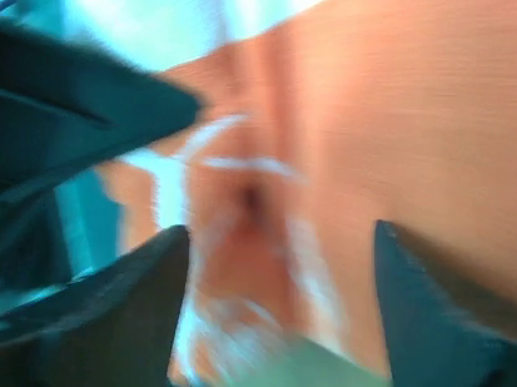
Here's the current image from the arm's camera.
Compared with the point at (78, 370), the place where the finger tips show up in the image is higher.
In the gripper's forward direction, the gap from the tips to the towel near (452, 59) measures 13 mm.
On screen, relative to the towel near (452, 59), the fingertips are lower.
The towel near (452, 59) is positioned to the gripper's right.
